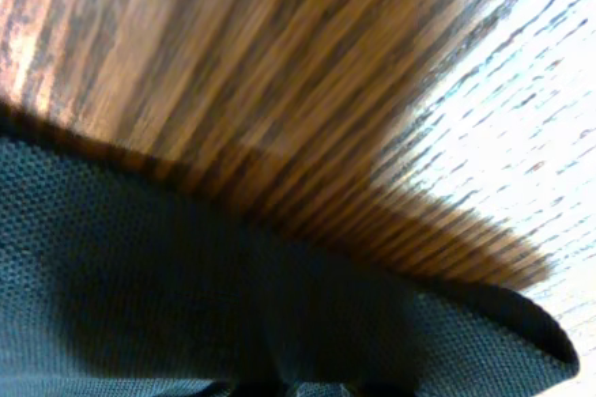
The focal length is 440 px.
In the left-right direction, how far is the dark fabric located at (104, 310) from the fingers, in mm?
39 left
